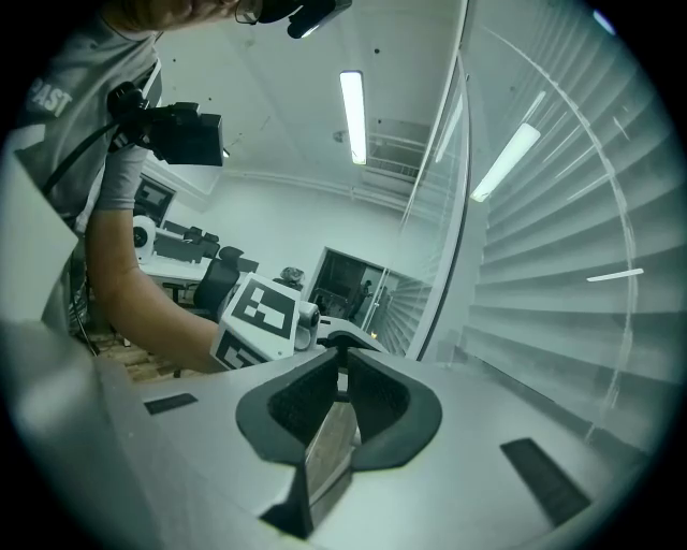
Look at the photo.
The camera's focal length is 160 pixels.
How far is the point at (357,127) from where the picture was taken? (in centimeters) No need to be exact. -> ~150 cm
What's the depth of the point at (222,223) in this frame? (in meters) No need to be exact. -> ~3.58 m
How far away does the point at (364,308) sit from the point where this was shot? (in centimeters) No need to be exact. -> ~316 cm
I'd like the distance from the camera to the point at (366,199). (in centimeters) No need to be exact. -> ~303 cm
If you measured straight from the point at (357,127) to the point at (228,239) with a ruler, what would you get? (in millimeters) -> ~3759 mm
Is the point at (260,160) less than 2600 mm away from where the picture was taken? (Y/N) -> N
